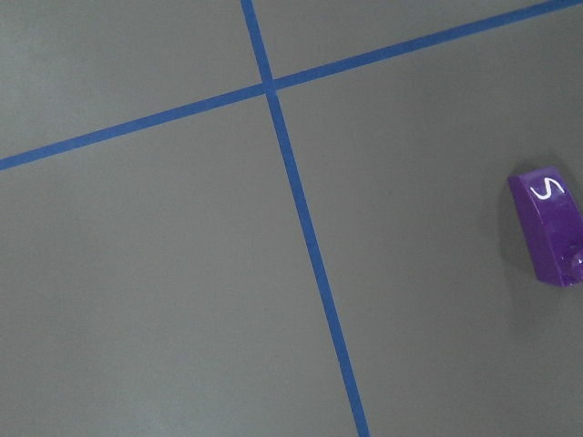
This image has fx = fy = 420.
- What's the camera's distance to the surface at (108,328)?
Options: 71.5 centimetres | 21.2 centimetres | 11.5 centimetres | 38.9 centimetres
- 38.9 centimetres
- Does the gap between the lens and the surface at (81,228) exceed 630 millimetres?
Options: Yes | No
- No
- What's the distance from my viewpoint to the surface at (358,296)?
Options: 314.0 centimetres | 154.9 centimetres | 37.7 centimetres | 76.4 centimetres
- 37.7 centimetres
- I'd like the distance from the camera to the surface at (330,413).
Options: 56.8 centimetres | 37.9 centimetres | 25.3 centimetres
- 37.9 centimetres
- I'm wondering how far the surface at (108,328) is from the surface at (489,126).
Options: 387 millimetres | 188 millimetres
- 387 millimetres
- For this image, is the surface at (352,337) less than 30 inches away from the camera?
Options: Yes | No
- Yes
